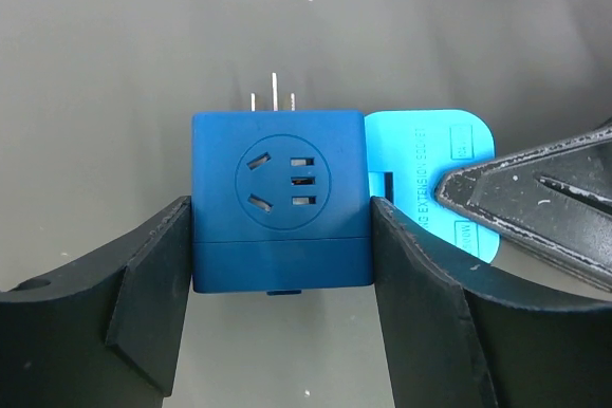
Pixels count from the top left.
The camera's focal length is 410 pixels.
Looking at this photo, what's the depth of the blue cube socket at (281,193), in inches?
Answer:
Seen from the camera, the blue cube socket at (281,193) lies at a depth of 5.2 in.
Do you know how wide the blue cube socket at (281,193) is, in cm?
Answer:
The blue cube socket at (281,193) is roughly 5.6 cm across.
